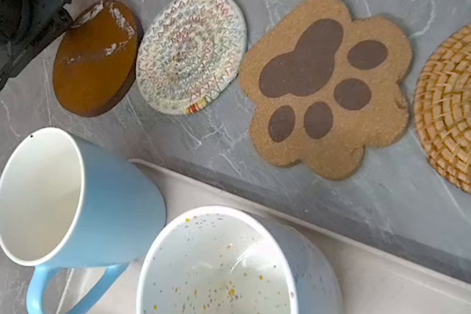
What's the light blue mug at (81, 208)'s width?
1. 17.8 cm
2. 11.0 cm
2

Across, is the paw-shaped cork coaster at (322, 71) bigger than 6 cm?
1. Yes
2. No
1

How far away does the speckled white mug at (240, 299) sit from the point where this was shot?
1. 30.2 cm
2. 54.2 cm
1

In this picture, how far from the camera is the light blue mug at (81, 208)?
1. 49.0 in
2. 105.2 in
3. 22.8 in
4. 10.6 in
4

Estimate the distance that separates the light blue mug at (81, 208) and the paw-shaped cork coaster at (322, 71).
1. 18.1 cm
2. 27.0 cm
1

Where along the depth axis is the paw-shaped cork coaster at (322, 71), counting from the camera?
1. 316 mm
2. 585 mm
1

